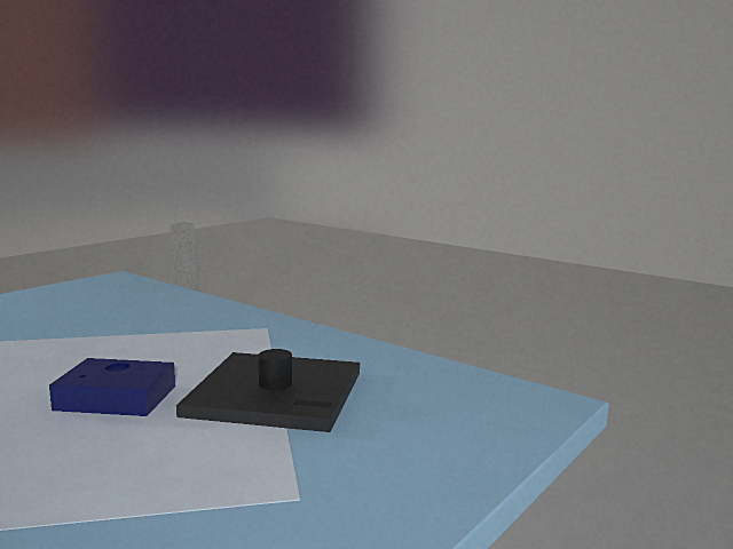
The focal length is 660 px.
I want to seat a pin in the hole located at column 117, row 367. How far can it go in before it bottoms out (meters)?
0.004

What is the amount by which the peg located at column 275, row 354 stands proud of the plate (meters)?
0.032

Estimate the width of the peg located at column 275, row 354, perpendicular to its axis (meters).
0.034

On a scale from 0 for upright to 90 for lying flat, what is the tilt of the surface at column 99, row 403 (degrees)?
0

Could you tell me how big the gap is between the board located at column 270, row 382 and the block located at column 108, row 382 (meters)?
0.029

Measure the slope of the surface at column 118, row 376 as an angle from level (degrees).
3

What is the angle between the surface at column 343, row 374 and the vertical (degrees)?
90

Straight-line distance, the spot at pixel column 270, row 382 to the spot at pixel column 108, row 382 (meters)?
0.156

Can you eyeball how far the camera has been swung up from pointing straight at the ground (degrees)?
76

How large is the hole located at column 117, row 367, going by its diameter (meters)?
0.024

